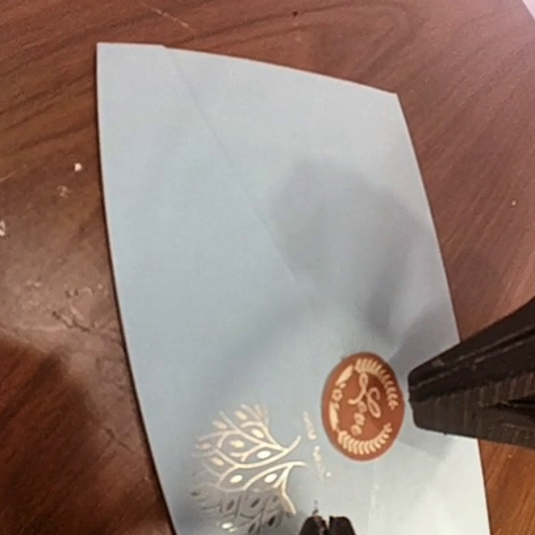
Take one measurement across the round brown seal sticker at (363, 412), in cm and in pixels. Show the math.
True size ≈ 3.1 cm
Endpoints: (363, 352), (363, 460)
Apparent size = 460 − 352 = 108 px
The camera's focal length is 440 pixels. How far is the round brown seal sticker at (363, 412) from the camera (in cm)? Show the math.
Depth = focal length × true size ÷ apparent size = 440 × 3.1 ÷ 108 = 12.6 cm
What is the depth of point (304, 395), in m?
0.111
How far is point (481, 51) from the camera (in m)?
0.223
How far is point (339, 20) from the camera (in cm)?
14.8
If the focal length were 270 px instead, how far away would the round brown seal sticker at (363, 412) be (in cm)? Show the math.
Depth = focal length × true size ÷ apparent size = 270 × 3.1 ÷ 108 = 7.8 cm
